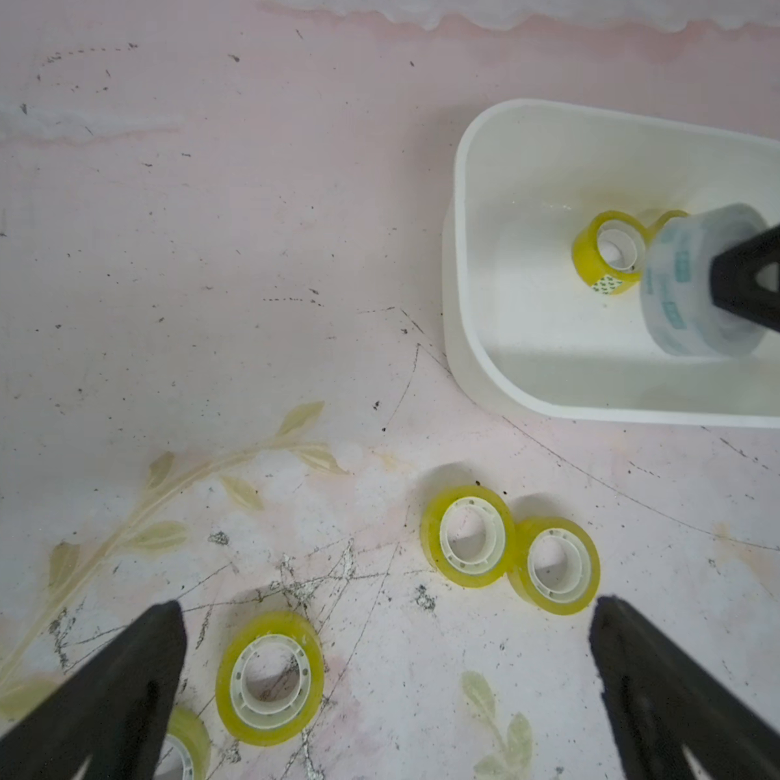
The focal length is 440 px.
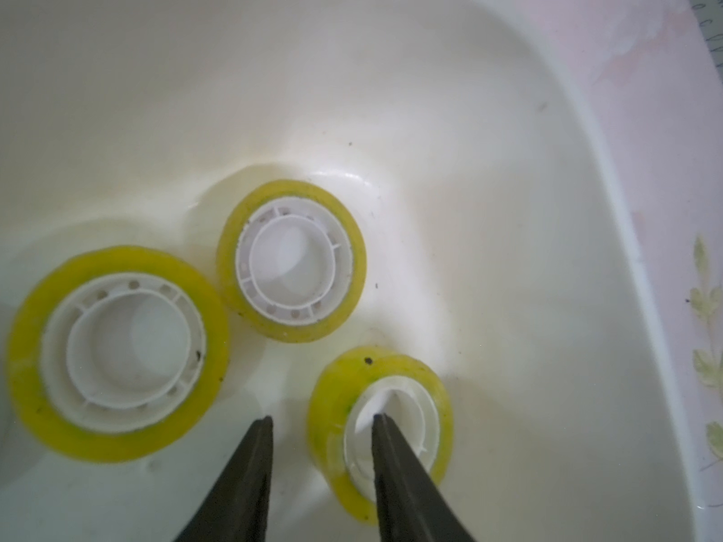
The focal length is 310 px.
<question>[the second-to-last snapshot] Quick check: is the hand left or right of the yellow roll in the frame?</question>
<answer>Right</answer>
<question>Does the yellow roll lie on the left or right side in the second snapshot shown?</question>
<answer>Left</answer>
